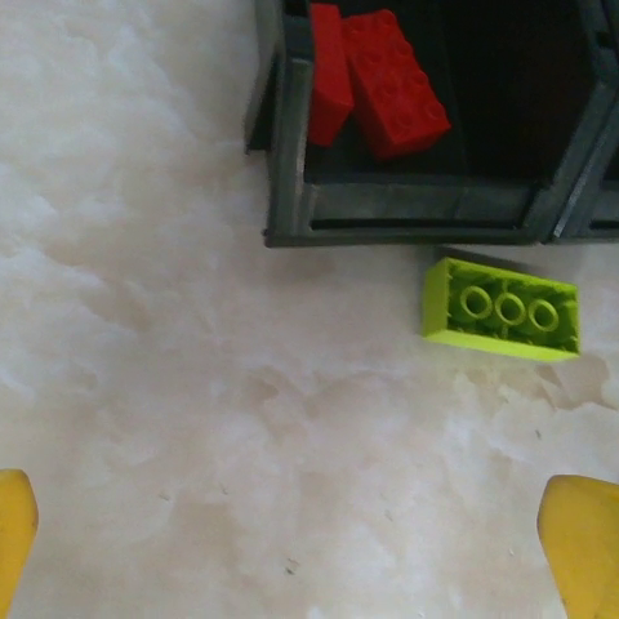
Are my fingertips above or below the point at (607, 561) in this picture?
above

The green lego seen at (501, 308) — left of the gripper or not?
no

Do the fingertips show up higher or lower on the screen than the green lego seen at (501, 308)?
lower

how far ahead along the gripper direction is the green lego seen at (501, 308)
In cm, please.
12.8

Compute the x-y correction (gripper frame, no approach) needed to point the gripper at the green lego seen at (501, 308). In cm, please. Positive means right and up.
[9.2, -2.2]

